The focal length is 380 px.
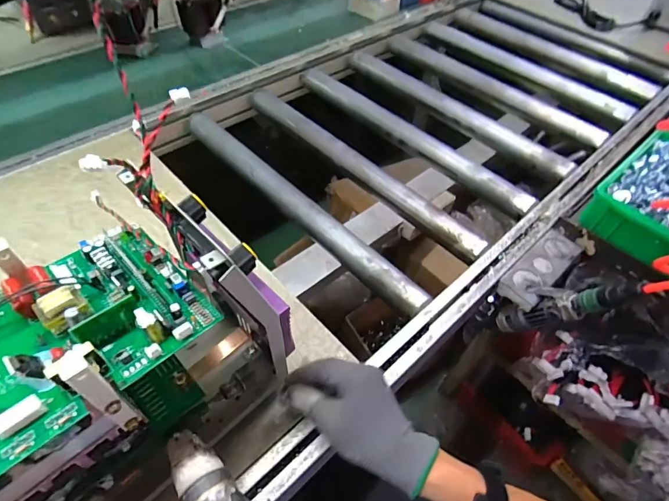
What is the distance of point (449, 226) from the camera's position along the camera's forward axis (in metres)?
0.62

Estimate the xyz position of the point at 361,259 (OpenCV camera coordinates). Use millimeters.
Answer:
(40, 15, 570)

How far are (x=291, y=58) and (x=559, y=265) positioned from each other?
2.394 feet

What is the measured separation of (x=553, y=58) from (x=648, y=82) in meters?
0.26

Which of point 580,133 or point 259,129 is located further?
point 259,129

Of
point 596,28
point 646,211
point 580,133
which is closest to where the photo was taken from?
point 646,211

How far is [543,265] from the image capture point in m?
0.56

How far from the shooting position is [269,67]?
2.905ft

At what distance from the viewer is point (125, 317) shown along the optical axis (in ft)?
0.84

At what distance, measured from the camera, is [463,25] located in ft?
4.00

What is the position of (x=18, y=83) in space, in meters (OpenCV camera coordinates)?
(-0.667, -0.351, 0.831)

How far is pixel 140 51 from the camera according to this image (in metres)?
0.89

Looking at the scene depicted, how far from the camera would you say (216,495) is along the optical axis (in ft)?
0.93

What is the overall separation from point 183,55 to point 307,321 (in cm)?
76.1

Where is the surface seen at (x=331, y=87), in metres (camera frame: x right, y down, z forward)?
(-0.006, -0.370, 0.886)

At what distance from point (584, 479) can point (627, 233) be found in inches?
30.85

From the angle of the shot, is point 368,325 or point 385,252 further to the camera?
point 385,252

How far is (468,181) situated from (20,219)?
719mm

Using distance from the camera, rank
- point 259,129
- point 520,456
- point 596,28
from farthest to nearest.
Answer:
point 259,129, point 596,28, point 520,456

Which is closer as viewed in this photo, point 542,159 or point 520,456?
point 542,159

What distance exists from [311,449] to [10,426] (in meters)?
0.26

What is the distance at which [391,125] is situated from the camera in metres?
0.81

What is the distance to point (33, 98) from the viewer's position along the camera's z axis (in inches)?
31.14
